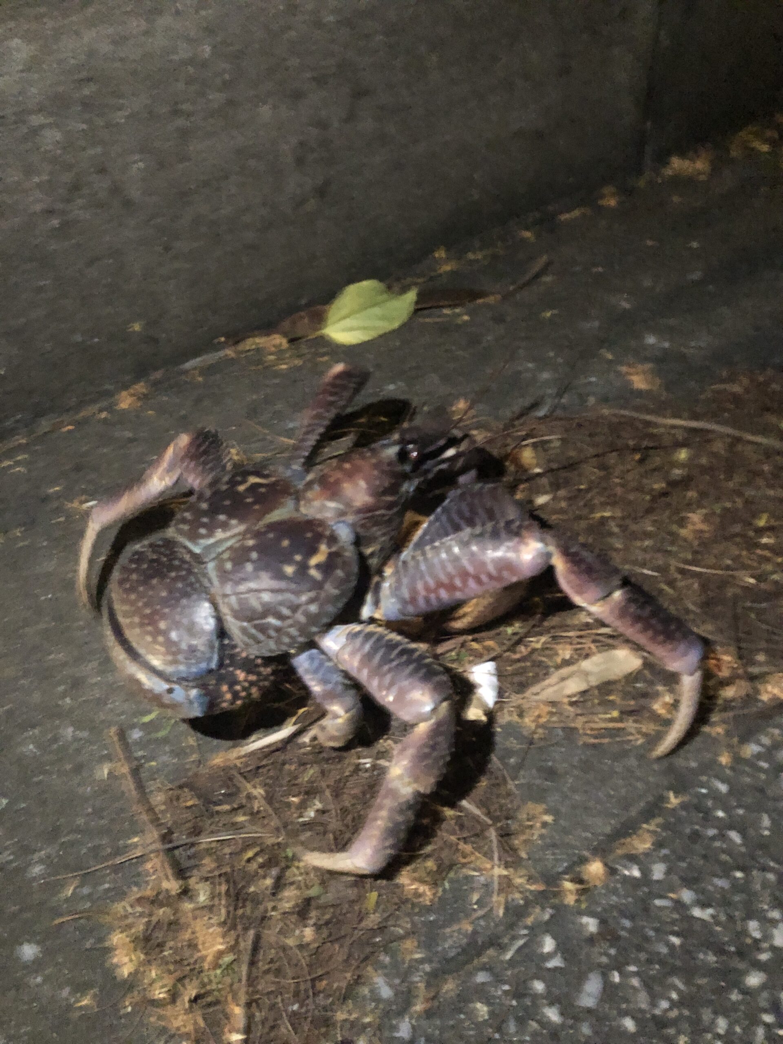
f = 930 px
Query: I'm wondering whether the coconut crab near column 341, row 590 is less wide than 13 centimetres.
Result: no
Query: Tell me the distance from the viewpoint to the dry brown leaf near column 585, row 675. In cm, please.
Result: 51.6 centimetres
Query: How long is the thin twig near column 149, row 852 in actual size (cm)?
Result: 12.5 centimetres
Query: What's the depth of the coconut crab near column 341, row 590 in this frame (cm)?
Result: 46.1 centimetres
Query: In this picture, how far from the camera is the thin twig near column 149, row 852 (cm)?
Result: 49.2 centimetres
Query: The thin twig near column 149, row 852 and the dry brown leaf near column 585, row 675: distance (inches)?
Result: 10.0 inches
